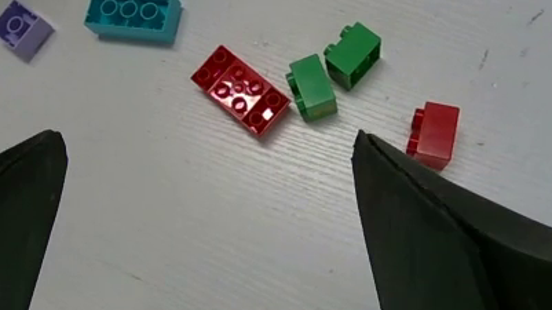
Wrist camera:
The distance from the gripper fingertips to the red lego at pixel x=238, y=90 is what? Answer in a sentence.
The gap is 20.3 cm.
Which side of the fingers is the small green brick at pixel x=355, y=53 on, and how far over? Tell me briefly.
Looks like 8.1 cm right.
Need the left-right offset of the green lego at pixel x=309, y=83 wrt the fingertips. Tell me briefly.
Approximately 5.3 cm right.
